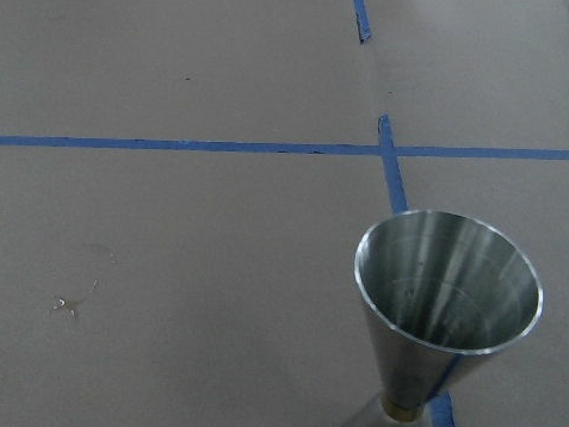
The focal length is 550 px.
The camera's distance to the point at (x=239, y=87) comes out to 42.3 centimeters.
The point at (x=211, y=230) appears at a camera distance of 31.6 centimeters.
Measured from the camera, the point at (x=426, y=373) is 14.5 centimeters away.
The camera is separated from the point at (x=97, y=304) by 27.8 centimeters.
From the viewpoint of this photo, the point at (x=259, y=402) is 24.3 centimeters away.
